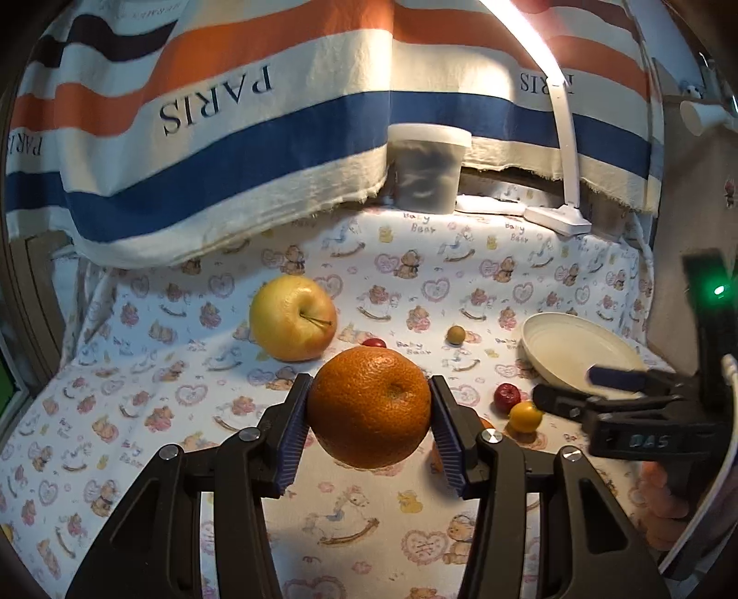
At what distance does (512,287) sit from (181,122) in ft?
1.46

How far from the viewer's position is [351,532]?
0.445ft

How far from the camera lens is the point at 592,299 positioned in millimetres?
365

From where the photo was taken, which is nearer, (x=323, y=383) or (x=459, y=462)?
(x=459, y=462)

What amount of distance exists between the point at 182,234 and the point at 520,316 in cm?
44.1

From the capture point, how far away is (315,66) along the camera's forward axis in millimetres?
198

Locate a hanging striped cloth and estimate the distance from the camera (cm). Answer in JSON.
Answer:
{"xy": [231, 138], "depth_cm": 21.8}

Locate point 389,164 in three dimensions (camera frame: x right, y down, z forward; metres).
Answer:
(0.028, -0.178, 0.319)

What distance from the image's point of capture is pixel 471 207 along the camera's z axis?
0.34 m

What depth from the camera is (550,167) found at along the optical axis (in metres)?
0.34

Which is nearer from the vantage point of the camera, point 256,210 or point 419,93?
point 256,210

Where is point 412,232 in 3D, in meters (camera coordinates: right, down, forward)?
(0.051, -0.084, 0.308)

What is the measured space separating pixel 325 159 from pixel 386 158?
0.09 meters

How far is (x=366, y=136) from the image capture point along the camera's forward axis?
0.800ft

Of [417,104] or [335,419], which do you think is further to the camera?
[417,104]

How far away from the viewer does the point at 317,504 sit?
6.03 inches

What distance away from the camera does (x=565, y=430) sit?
0.659 ft

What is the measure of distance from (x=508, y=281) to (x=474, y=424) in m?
0.32
